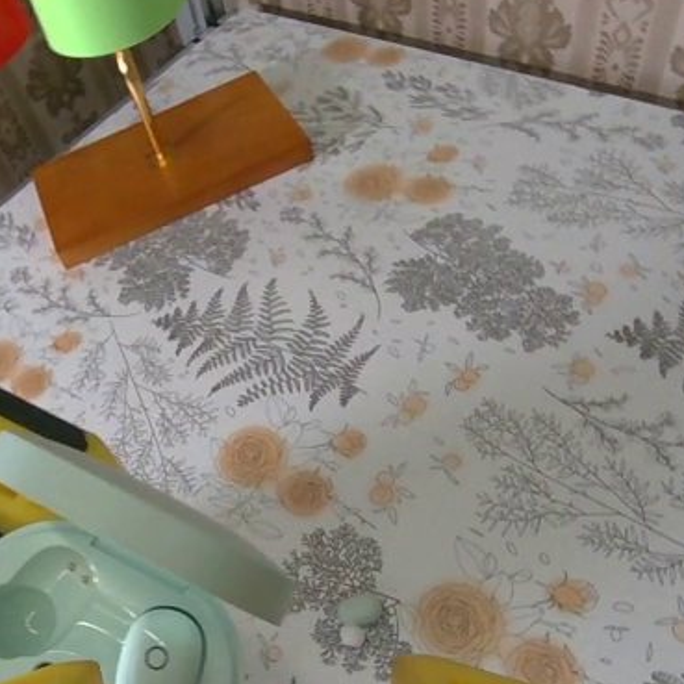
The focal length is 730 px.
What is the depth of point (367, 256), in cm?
49.3
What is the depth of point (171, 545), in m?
0.108
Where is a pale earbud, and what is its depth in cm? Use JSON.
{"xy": [162, 660], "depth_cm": 13.1}
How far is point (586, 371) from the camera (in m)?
0.406
